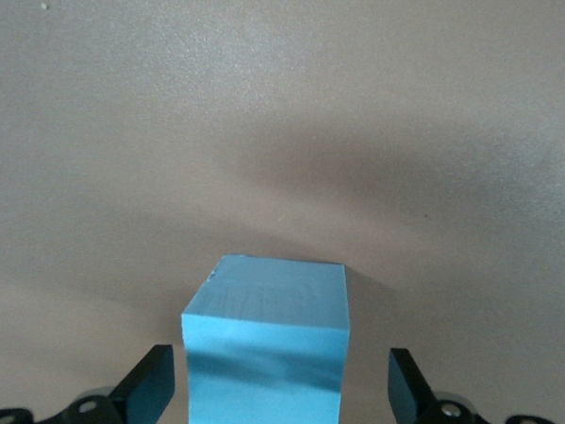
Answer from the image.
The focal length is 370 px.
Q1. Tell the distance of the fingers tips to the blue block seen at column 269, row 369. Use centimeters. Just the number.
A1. 3.8

